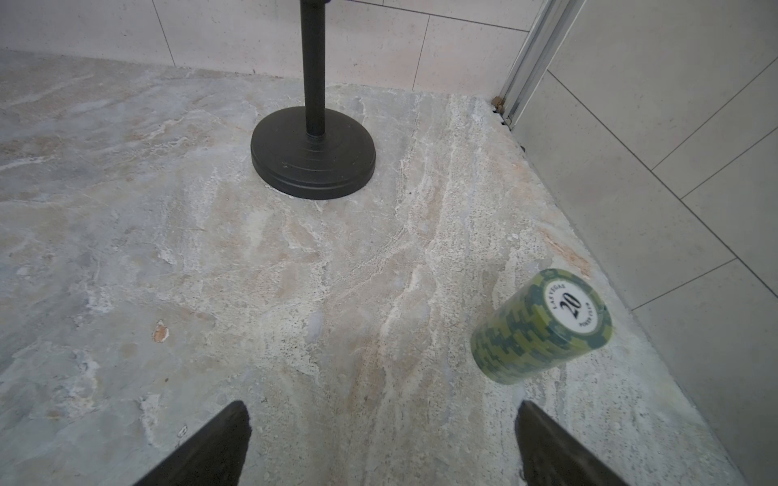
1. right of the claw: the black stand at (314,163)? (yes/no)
No.
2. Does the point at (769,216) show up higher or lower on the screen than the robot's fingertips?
Higher.
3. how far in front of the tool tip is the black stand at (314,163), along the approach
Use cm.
18.7cm.
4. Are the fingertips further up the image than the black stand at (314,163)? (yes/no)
No.
